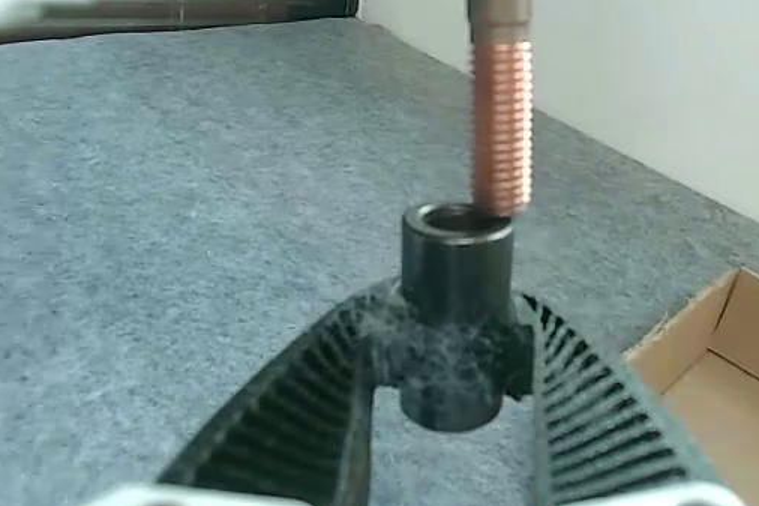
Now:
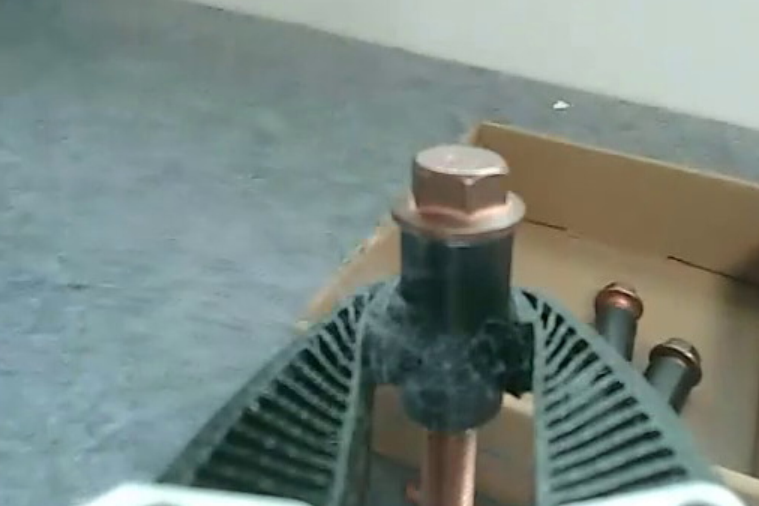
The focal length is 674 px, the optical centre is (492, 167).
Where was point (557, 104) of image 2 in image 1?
out of view
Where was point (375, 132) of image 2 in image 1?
[608, 239]
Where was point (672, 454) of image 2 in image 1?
on the gripper
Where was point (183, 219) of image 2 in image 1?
hidden
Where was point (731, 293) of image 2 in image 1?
out of view
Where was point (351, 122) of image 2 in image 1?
[586, 222]
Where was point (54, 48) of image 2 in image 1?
[345, 85]
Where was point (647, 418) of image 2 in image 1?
on the gripper
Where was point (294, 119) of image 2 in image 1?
[535, 204]
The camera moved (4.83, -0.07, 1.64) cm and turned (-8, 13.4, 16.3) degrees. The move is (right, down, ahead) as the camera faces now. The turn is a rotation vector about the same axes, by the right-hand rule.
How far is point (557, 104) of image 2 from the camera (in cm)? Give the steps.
Match in image 1: out of view, so can't triangulate
Depth ≈ 46.8 cm
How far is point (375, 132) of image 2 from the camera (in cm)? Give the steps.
Match in image 1: (608, 239)
Lens distortion: small
Corrected for the turn = (608, 239) rotated by (8, -13.4, -16.3) degrees = (453, 132)
Shift in x = 453 − 375 = 78 px
Pixels from centre = 453 − 492 = -39 px
Depth = (focal length × move right − pixels from centre × move ahead) / shift = (674 × 4.83 − (-39) × 1.64) / 78 = (3255.42 − (-63.96)) / 78 = 3319.38 / 78 = 42.6 cm
